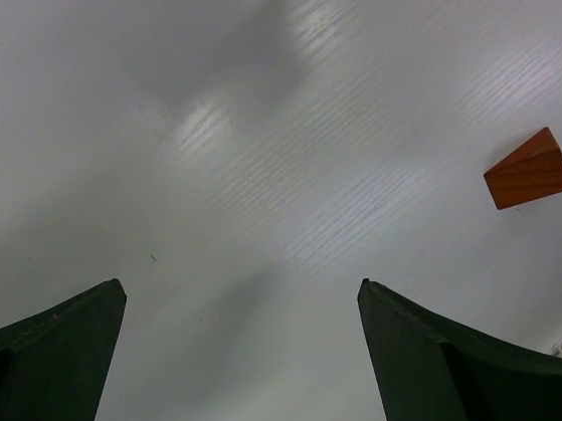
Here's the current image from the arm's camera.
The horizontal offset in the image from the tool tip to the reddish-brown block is 0.180 meters right.
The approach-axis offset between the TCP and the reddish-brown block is 0.106 meters.
